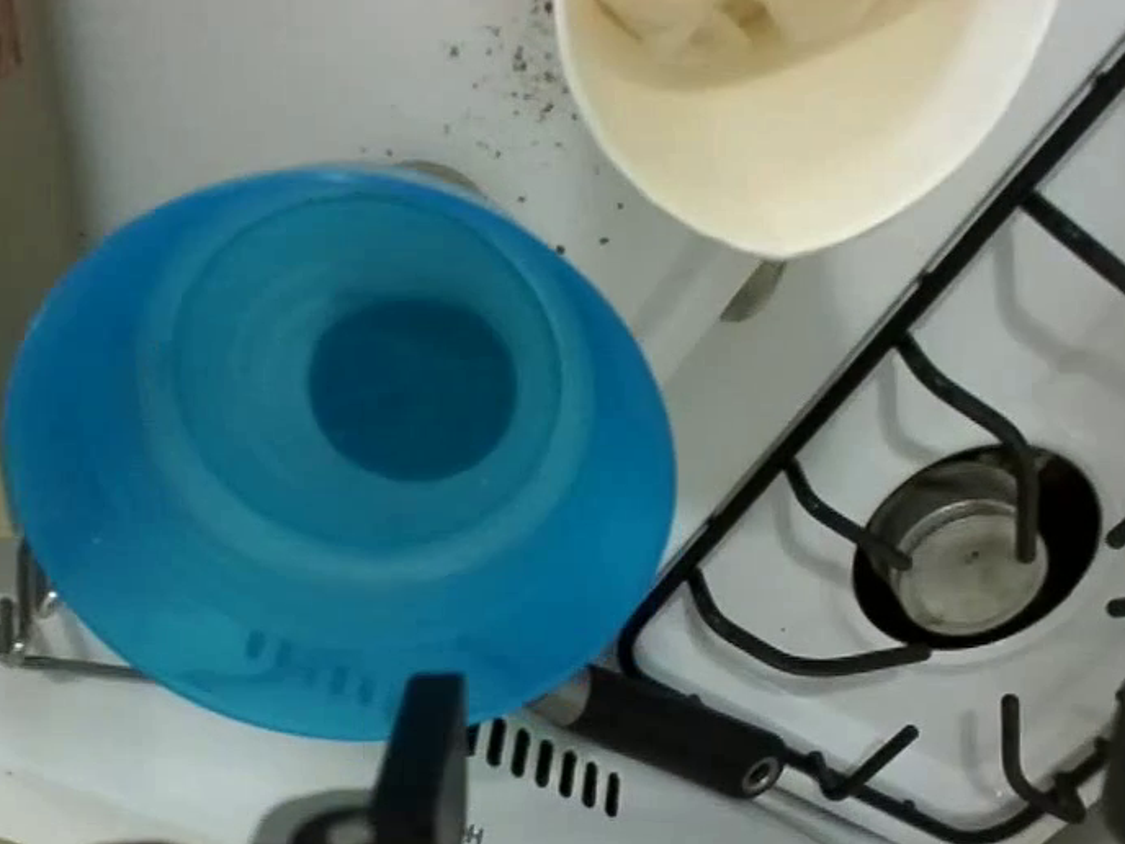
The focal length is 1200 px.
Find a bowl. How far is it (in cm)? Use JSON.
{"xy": [340, 476], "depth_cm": 26.4}
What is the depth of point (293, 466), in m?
0.262
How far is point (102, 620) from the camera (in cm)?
23.0
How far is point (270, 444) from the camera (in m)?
0.259
